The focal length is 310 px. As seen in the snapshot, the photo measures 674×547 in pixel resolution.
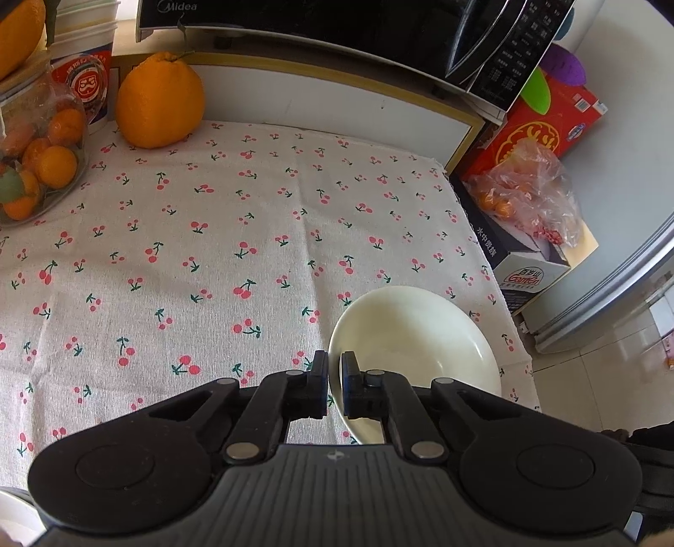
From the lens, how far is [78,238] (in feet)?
0.581

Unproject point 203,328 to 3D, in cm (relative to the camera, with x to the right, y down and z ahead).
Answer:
(-8.1, 2.7, 18.1)

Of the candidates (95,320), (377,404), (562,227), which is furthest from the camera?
(562,227)

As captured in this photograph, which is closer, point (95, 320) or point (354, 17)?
point (95, 320)

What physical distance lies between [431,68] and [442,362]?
12.01 inches

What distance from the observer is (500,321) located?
265 mm

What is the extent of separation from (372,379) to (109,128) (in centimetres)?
35.8

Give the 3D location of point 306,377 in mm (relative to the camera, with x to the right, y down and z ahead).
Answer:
(-10, 33, 108)

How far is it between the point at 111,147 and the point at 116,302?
18.3 centimetres

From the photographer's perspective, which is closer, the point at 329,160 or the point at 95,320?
the point at 95,320

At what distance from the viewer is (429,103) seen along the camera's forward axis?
1.169 feet

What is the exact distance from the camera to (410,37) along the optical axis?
243 millimetres

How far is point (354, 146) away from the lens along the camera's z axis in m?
0.356

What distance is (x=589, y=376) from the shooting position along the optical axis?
0.764 metres

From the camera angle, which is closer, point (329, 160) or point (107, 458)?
point (107, 458)

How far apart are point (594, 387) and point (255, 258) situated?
1.144m

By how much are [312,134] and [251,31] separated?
0.495 ft

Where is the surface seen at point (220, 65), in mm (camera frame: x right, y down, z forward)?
(-127, -246, 268)

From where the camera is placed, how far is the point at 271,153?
296mm

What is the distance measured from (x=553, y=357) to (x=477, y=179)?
575 millimetres

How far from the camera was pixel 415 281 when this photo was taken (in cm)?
26.4

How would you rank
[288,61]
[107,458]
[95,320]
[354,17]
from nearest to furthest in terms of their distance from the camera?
[107,458] < [95,320] < [354,17] < [288,61]

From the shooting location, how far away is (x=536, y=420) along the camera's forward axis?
0.203 feet
